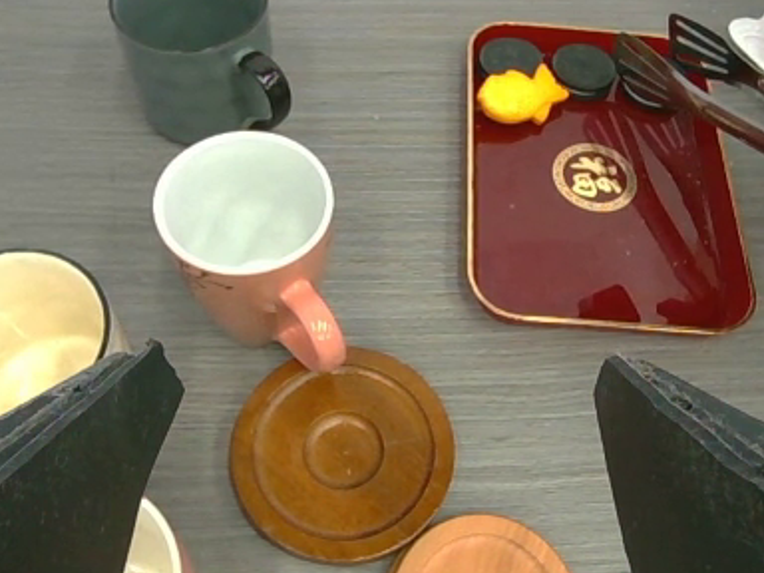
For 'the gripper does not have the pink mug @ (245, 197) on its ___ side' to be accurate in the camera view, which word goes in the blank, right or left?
Right.
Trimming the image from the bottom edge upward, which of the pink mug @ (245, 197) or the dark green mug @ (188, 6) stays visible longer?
The dark green mug.
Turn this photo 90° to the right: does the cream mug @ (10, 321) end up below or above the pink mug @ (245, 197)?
Above.
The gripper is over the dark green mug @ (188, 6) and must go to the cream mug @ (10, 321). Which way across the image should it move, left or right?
Left.
